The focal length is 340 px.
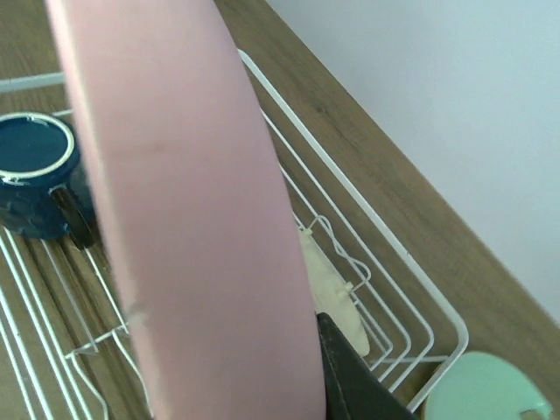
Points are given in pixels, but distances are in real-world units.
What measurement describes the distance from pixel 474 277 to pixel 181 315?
55.0 cm

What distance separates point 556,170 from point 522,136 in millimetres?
59

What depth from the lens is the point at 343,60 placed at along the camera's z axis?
61.9 centimetres

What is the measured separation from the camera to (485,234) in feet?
1.78

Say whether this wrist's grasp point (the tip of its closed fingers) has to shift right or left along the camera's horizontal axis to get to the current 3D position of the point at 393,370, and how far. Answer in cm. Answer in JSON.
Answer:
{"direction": "right", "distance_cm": 13.1}

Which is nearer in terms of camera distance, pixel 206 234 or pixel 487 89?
pixel 206 234

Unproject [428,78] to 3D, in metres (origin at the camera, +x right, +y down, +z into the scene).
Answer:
(0.228, -0.200, 0.516)

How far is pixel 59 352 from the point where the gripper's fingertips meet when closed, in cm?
29.3

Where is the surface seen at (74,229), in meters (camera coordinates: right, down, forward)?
(-0.175, 0.017, 0.291)

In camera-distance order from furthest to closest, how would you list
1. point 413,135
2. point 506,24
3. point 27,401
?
point 413,135, point 506,24, point 27,401

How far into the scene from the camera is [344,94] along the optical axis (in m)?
0.63

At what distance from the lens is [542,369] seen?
457mm

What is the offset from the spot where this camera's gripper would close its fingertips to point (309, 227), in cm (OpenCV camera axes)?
(3.9, -1.1, 35.2)

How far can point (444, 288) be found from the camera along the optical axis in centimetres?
47.5

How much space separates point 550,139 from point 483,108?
3.57 inches

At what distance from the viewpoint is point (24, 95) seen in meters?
0.41

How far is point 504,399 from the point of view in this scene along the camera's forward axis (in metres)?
0.40

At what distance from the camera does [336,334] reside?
0.249 feet

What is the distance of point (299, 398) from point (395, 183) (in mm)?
530

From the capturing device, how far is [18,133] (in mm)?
280

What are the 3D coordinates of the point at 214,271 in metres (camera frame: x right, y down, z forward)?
(-0.011, 0.011, 0.060)

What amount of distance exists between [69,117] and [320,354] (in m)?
0.47

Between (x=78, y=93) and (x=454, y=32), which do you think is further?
(x=454, y=32)

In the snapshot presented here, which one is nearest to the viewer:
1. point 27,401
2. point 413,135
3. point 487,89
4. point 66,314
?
point 27,401

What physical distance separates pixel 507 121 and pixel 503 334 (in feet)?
0.96

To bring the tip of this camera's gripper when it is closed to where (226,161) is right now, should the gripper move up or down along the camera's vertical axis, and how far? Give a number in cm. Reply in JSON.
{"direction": "up", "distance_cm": 4.4}
